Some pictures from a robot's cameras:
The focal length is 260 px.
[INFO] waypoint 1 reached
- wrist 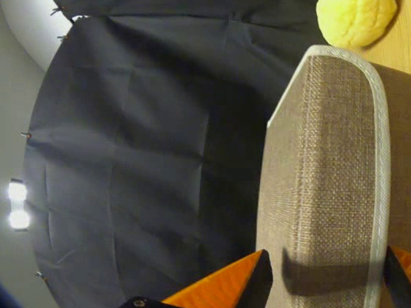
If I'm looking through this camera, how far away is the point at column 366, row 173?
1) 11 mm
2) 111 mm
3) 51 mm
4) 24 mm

2) 111 mm

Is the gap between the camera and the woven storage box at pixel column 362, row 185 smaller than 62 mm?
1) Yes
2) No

2) No

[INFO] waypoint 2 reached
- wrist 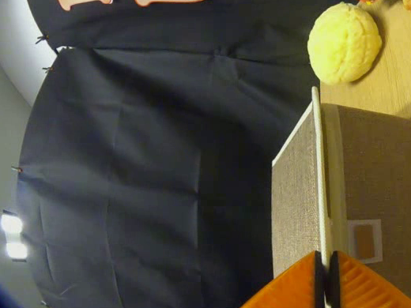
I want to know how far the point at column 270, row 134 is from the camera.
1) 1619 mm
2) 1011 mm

2) 1011 mm

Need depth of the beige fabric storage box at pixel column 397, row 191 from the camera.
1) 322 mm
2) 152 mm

2) 152 mm

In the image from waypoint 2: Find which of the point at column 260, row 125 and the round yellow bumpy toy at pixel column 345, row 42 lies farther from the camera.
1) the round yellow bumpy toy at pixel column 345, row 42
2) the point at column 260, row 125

2) the point at column 260, row 125

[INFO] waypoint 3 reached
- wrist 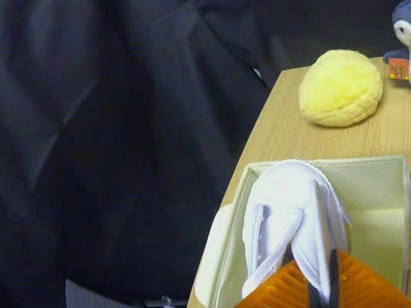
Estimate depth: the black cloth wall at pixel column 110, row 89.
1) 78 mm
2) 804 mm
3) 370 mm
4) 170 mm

2) 804 mm

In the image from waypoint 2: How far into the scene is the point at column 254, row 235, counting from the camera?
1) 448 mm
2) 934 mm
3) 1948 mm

2) 934 mm

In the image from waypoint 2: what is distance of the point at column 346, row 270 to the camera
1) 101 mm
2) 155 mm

1) 101 mm

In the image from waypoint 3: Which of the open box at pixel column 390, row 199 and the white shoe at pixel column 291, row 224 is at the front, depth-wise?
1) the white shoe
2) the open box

1) the white shoe

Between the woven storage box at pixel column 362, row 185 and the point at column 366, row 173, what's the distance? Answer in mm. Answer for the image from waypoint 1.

7 mm.

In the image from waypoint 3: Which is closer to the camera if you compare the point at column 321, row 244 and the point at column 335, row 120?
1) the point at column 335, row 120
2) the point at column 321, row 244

2) the point at column 321, row 244

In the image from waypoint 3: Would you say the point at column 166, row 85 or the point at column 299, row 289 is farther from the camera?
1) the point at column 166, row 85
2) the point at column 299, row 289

1) the point at column 166, row 85

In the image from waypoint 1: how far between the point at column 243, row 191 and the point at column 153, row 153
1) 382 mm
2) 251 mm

1) 382 mm

